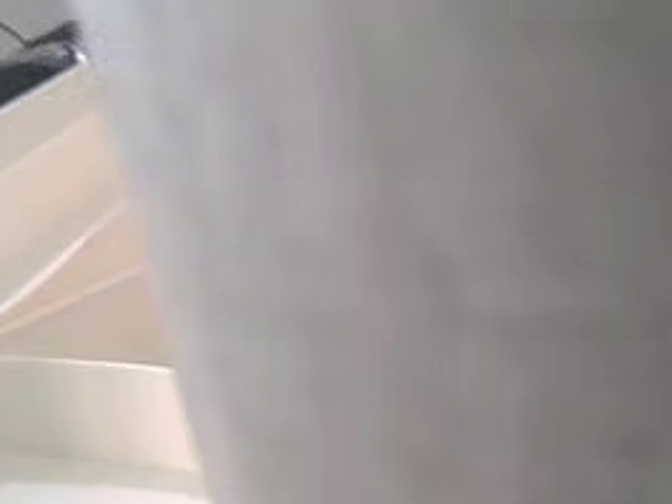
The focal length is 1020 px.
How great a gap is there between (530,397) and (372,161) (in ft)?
0.05

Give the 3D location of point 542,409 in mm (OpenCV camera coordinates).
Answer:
(11, 8, 52)

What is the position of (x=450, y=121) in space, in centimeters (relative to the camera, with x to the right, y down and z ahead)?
(0.6, -0.6, 5.0)

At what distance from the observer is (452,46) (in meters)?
0.05

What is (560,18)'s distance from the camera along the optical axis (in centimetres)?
4.7

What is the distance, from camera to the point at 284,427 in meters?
0.06

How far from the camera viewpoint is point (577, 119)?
0.156 ft

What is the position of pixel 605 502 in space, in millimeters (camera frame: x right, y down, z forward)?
(14, 13, 52)

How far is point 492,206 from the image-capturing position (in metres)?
0.05

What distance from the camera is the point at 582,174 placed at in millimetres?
48

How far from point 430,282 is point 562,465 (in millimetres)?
12

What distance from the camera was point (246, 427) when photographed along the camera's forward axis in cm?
6.3

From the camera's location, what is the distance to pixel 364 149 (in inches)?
2.06

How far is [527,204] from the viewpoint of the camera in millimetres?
50

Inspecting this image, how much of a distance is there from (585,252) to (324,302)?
0.01 m

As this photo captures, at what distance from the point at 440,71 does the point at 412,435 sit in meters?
0.02

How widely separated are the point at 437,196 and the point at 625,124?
0.033ft
